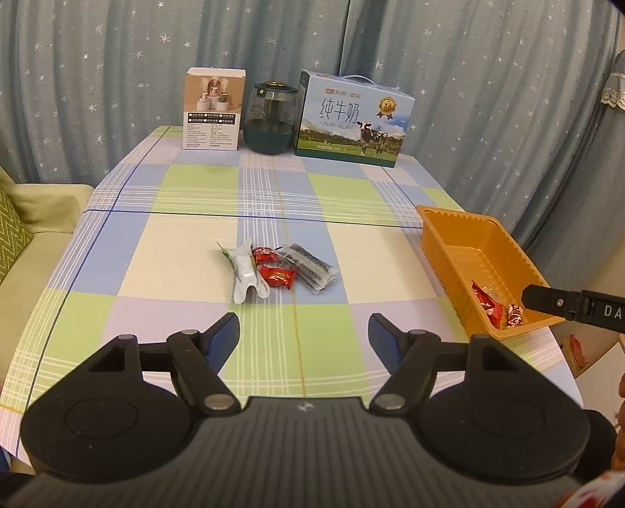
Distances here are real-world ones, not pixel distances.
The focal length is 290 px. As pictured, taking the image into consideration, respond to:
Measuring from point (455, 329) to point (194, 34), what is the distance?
36.31 inches

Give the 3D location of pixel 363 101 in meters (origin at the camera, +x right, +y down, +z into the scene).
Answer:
(0.142, -0.348, 0.629)

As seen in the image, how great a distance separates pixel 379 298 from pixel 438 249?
0.13 m

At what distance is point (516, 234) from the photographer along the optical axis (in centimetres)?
127.4

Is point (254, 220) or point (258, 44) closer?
point (254, 220)

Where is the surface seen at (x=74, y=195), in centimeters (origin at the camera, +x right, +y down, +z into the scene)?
(-77.1, -17.4, 74.1)

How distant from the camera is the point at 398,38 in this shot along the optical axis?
26.87 inches

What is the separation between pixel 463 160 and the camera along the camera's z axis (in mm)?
1048

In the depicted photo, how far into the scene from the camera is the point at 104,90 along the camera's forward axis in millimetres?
653

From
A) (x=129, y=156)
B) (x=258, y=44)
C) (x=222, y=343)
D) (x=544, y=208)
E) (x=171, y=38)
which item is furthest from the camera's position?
(x=544, y=208)

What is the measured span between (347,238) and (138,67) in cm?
79.2

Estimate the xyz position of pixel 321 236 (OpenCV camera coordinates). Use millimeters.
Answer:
(27, -18, 470)

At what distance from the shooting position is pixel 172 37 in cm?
60.9

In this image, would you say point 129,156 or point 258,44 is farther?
point 258,44

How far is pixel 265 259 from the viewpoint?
39.0cm

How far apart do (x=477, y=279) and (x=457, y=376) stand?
22.5 cm

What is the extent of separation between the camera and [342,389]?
280 mm

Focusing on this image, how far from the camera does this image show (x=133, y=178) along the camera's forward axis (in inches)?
19.68

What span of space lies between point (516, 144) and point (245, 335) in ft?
4.24

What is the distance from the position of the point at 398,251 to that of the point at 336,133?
0.35 meters

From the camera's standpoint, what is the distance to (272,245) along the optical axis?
0.43 meters

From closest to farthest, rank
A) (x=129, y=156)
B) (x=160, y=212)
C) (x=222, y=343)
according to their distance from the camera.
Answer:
(x=222, y=343) < (x=160, y=212) < (x=129, y=156)

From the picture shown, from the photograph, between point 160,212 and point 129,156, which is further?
point 129,156
